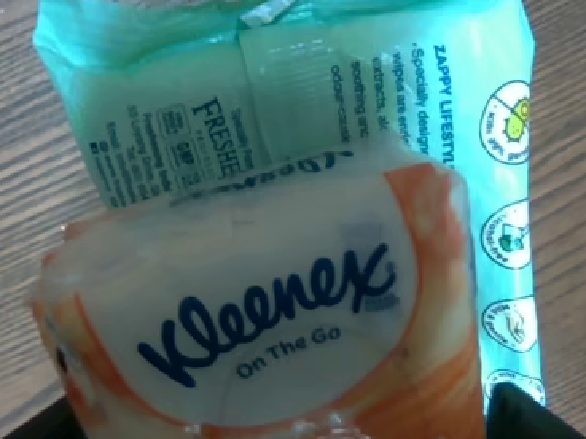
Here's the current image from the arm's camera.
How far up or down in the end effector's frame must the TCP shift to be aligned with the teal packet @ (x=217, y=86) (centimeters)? Go 5.8 cm up.
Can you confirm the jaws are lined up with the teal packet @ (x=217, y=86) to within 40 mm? No.
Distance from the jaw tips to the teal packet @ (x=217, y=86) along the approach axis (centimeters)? The teal packet @ (x=217, y=86): 0.5 cm.
